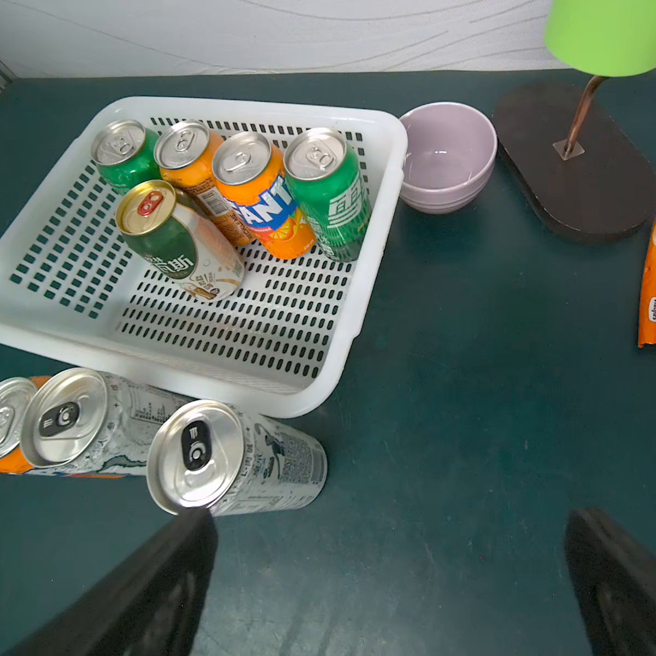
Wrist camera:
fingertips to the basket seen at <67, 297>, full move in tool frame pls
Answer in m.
Left: 0.323 m, down: 0.058 m, forward: 0.279 m
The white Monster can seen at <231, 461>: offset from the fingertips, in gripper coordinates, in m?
Left: 0.080 m, down: 0.059 m, forward: 0.078 m
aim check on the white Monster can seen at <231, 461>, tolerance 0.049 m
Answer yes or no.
No
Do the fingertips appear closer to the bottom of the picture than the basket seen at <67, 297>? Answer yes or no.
Yes
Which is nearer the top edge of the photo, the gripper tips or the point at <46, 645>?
The gripper tips
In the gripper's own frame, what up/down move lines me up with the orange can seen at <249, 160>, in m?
Up: 0.062 m
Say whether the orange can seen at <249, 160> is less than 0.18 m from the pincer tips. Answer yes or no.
No
